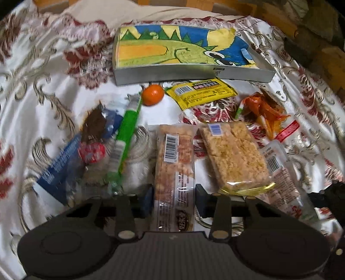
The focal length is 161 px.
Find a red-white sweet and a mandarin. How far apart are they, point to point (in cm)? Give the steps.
Red-white sweet: at (93, 152), depth ≈ 14.9 cm
Mandarin: at (152, 94), depth ≈ 21.0 cm
Difference in the image plane ≈ 9.4 cm
Depth difference = 21.0 - 14.9 = 6.1 cm
Straight-line distance = √(difference in the image plane² + depth difference²) = √(9.4² + 6.1²) = 11.2 cm
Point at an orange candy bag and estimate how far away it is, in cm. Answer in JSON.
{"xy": [261, 110], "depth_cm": 21.8}
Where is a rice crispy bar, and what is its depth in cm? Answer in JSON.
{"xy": [234, 155], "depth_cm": 18.6}
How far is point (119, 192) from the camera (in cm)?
14.4
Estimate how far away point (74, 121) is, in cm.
18.3
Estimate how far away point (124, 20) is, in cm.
35.4
